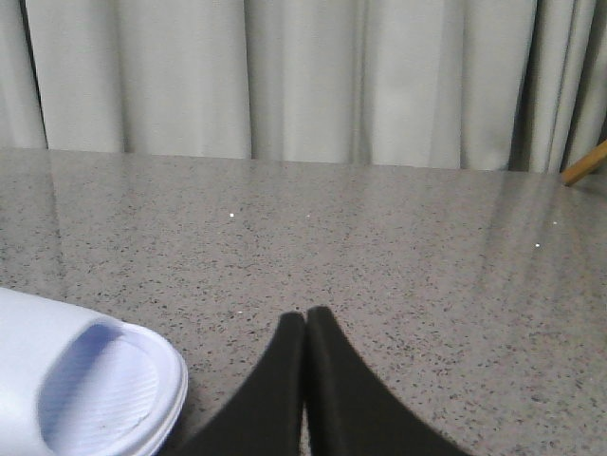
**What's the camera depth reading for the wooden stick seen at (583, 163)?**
58.9 centimeters

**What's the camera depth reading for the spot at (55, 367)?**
18.5 centimeters

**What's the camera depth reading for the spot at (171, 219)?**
42.5 centimeters

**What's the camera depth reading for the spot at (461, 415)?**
22.5 centimeters

